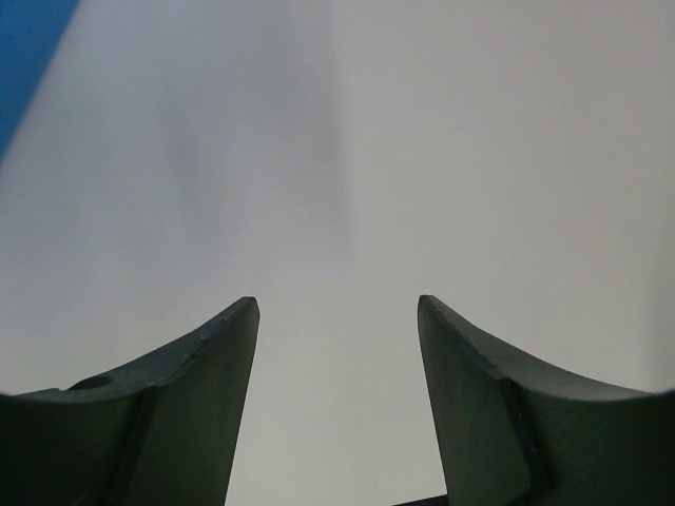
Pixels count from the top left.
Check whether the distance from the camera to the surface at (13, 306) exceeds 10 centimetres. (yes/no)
Yes
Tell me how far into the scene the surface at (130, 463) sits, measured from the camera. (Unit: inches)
2.5 inches
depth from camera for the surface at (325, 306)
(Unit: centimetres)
32.5 centimetres
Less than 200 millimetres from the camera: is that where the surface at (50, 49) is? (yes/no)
No
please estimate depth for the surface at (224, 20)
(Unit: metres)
0.278 metres
